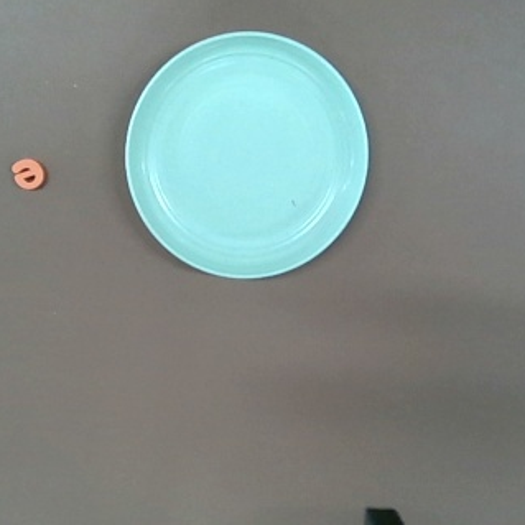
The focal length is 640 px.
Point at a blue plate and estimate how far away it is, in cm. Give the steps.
Pixel: (247, 130)
Opposite edges: (247, 33), (247, 277)
Size in the image = 277 − 33 = 244 px
True size ≈ 19.7 cm
Distance = focal length × true size / size in the image = 640 × 19.7 / 244 = 51.7 cm
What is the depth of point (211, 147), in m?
0.535
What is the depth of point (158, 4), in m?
0.512
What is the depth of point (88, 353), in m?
0.587
